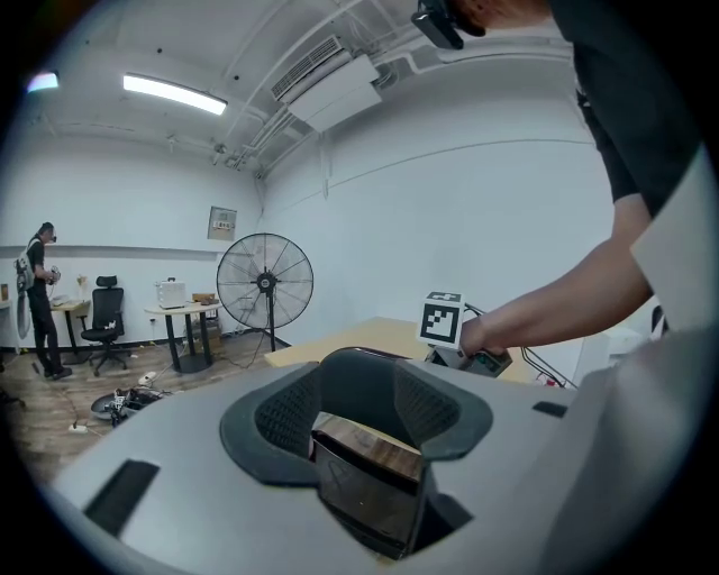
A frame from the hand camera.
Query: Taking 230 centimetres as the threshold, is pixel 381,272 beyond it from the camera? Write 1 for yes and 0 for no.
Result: 0
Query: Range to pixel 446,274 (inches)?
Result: about 48.3 inches
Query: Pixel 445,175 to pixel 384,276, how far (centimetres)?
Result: about 102.5 centimetres
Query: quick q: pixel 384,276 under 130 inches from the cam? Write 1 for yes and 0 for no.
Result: 1
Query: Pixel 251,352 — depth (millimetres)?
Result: about 2152 millimetres
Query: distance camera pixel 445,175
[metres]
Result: about 1.175 metres
